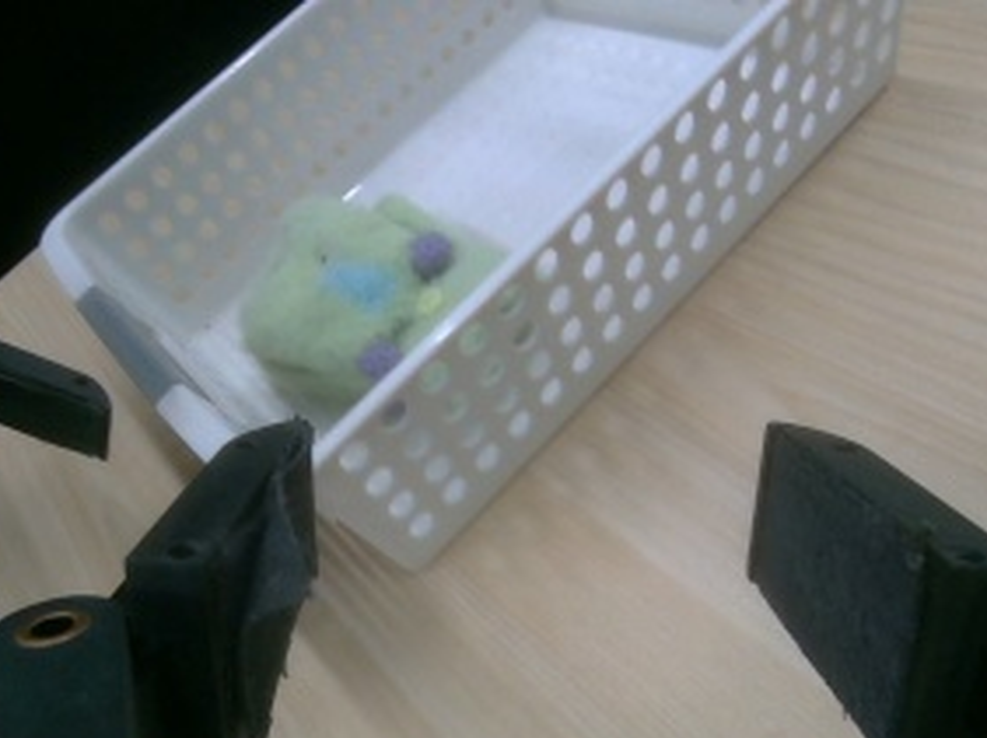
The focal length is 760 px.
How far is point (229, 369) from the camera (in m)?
0.347
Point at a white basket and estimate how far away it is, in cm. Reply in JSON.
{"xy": [596, 127], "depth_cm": 34.3}
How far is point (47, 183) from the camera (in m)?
1.040
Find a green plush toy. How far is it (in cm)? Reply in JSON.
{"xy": [376, 271], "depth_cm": 27.0}
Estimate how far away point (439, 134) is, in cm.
38.6
